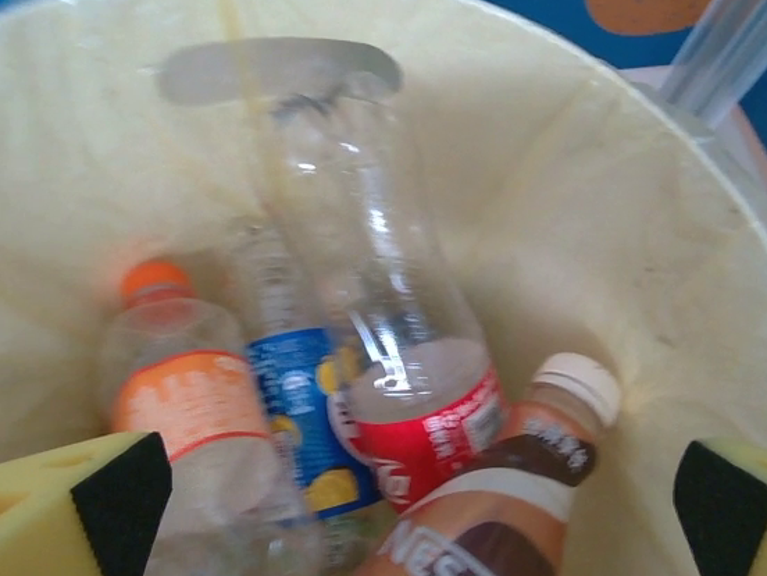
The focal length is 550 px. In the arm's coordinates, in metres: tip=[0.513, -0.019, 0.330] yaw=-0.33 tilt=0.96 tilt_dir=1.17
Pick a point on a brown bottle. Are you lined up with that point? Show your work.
Brown bottle: pixel (482, 537)
Spot straight below the gripper: (387, 514)
Error right in the picture ~ 0.025 m
Error up in the picture ~ -0.011 m
Picture right, in the arm's axes = (cos(yaw), sin(yaw)) = (cos(-0.33), sin(-0.33)) = (0.946, -0.324)
Picture up, in the arm's axes = (-sin(yaw), cos(yaw)) = (0.324, 0.946)
Move = error right * picture right + error up * picture up = 0.025 * (0.946, -0.324) + (-0.011) * (0.324, 0.946) = (0.020, -0.019) m
New position = tip + move = (0.513, -0.019) + (0.020, -0.019) = (0.533, -0.038) m
Length of the move = sqrt(0.020**2 + (-0.019)**2) = 0.028 m
Lined up (within 0.02 m)? 0.028 >= 0.02, so no
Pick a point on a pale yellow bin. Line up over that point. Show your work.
Pale yellow bin: pixel (606, 234)
Spot straight below the gripper: (387, 514)
Error right in the picture ~ 0.073 m
Error up in the picture ~ 0.087 m
Picture right, in the arm's axes = (cos(yaw), sin(yaw)) = (cos(-0.33), sin(-0.33)) = (0.946, -0.324)
Picture up, in the arm's axes = (-sin(yaw), cos(yaw)) = (0.324, 0.946)
Move = error right * picture right + error up * picture up = 0.073 * (0.946, -0.324) + 0.087 * (0.324, 0.946) = (0.097, 0.059) m
New position = tip + move = (0.513, -0.019) + (0.097, 0.059) = (0.610, 0.040) m
Length of the move = sqrt(0.097**2 + 0.059**2) = 0.114 m
Lined up before moving (within 0.02 m)? 0.114 >= 0.02, so no
